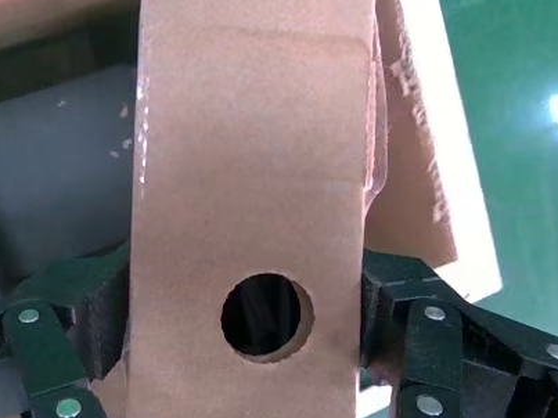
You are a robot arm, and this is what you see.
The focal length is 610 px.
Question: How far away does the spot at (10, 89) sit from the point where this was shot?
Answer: Approximately 20.8in.

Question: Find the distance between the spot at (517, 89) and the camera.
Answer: It's 27.0in away.

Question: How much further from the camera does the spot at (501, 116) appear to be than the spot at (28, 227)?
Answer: By about 5.5in.

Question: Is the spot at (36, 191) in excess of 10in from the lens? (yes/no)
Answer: Yes

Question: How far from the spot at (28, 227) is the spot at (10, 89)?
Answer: Around 5.1in.

